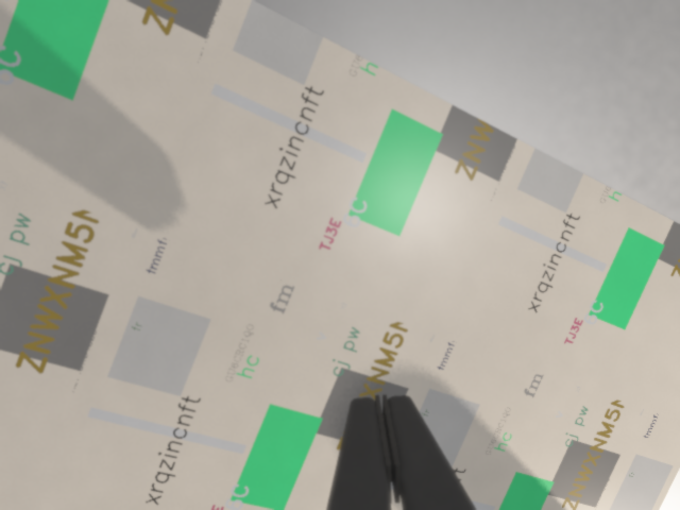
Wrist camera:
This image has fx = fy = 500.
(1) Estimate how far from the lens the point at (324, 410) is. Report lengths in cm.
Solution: 15.5 centimeters.
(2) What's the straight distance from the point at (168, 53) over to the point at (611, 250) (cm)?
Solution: 15.0 centimeters.
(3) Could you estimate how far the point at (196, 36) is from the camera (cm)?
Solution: 12.7 centimeters.
